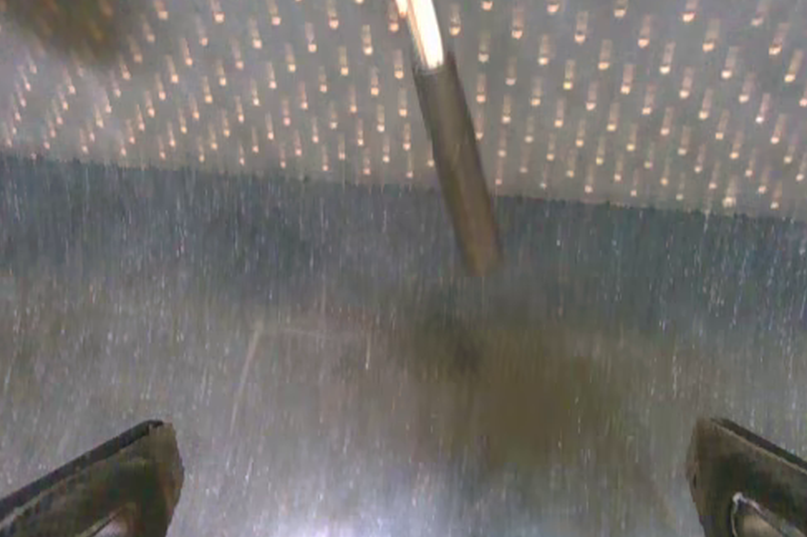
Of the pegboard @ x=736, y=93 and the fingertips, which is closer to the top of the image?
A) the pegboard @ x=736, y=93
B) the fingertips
A
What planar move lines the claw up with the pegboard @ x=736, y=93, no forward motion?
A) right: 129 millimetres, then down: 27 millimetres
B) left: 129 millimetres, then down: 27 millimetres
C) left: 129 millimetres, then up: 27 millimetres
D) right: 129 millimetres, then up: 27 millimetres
D
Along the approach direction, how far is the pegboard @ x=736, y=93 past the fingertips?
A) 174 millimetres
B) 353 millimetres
A
